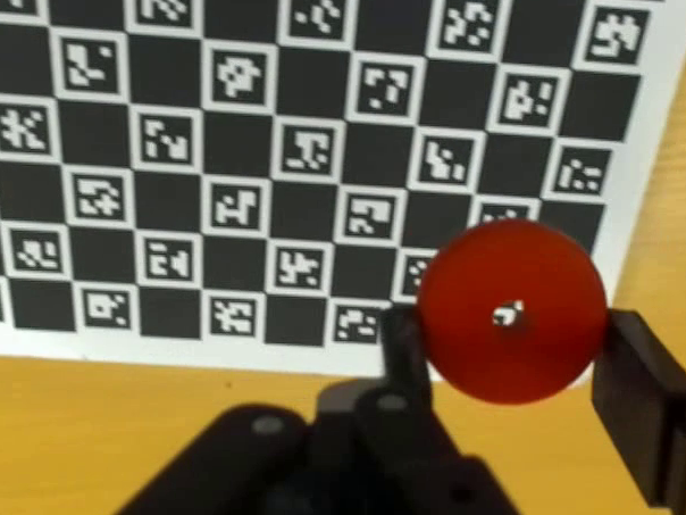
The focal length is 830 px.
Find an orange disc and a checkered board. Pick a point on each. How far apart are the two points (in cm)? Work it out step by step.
Orange disc: pixel (511, 291), depth ≈ 15.7 cm
Checkered board: pixel (92, 94), depth ≈ 22.9 cm
Offset in the image plane ≈ 11.4 cm
Depth offset = 22.9 - 15.7 = 7.2 cm
Total distance = sqrt(offset in the image plane^2 + depth offset^2) = sqrt(11.4^2 + 7.2^2) = 13.5 cm
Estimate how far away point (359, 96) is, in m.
0.231
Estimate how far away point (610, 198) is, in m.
0.248
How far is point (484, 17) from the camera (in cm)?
22.0
